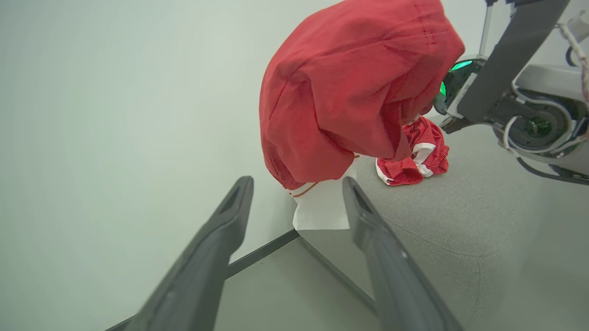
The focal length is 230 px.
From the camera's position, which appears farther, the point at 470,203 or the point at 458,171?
the point at 458,171

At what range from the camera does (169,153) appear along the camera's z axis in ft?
1.77

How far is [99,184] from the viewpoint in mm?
471

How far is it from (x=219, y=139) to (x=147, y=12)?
304 mm

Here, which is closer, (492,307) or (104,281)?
(492,307)

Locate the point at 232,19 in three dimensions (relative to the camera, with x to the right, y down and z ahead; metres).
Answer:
(-0.155, -0.366, 0.511)

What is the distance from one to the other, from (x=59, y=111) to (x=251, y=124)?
1.333 feet

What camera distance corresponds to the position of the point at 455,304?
1.305ft

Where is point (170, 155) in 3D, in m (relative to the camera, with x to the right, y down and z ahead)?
(-0.316, -0.050, 0.541)

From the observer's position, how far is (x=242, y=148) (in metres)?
0.65

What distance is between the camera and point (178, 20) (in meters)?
0.45

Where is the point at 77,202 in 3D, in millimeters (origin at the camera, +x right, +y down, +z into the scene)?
(-480, 60, 457)

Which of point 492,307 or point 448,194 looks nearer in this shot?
point 492,307

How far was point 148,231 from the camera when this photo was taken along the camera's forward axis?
572 millimetres

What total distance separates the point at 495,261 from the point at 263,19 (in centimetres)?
72.8

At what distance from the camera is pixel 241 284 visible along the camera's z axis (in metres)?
0.74

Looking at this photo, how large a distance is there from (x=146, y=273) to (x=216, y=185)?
0.32 m

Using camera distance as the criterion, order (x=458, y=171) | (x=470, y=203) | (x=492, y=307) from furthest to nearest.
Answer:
(x=458, y=171) → (x=470, y=203) → (x=492, y=307)

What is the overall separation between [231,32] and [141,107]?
27.2cm

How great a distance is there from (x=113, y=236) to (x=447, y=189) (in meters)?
0.82

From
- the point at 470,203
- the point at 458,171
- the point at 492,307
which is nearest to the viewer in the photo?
the point at 492,307

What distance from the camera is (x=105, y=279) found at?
0.54m

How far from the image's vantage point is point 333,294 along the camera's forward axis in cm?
69.4
